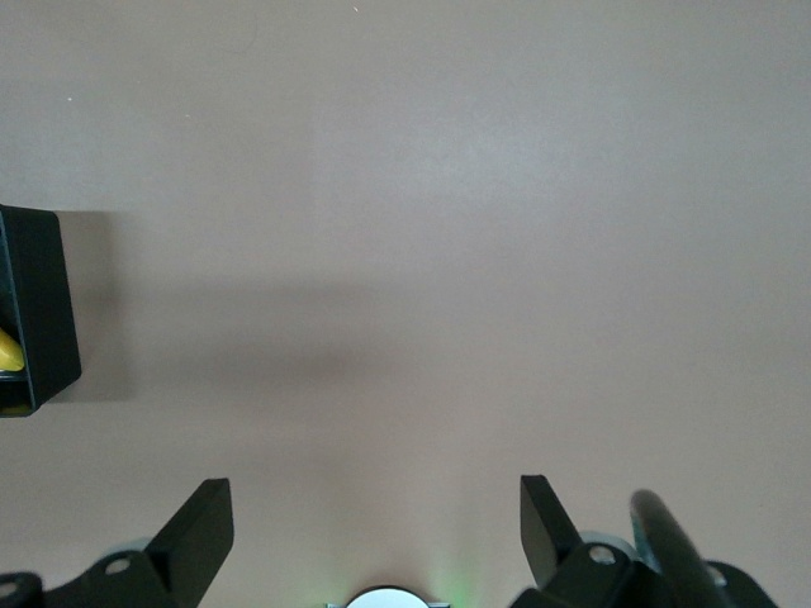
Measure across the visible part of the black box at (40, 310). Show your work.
True size ≈ 23.1 cm
Opposite edges: (40, 210), (40, 407)
Apparent size = 407 - 210 = 197 px
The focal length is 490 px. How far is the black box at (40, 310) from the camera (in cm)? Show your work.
Distance = focal length × true size / apparent size = 490 × 23.1 / 197 = 57.5 cm
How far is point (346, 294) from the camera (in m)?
0.645
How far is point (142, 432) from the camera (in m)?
0.679
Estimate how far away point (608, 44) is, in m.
0.590
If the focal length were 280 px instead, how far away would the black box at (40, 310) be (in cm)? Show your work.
Distance = focal length × true size / apparent size = 280 × 23.1 / 197 = 32.8 cm
